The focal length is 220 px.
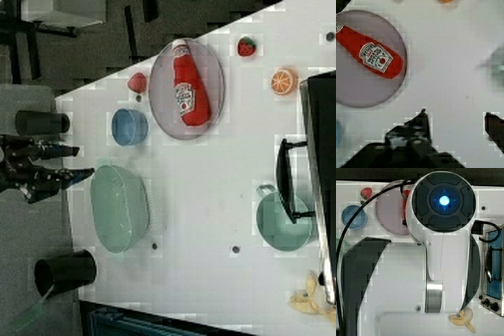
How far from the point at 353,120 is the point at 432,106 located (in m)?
0.21

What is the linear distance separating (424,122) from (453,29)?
485mm

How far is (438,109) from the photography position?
580mm

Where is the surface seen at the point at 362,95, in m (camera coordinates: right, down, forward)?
(-0.150, 0.030, 0.565)

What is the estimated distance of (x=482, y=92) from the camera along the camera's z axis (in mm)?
586

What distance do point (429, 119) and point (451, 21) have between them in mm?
271

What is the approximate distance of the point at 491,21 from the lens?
59.1cm

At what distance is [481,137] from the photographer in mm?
584

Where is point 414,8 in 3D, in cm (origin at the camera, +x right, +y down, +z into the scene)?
(-1.4, -20.3, 58.2)

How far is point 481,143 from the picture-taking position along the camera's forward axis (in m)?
0.58

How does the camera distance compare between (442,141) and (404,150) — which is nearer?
(404,150)

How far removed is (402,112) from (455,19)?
0.942ft

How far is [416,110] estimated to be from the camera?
1.893 feet

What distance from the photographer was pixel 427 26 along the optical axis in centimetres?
58.3

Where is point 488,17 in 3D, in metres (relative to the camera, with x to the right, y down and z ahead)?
(0.186, -0.182, 0.591)

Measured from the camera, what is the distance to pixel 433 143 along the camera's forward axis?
1.898 feet

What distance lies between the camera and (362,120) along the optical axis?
57.1 cm

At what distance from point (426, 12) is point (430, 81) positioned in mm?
188

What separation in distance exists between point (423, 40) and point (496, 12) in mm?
213

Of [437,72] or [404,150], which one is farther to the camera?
[437,72]
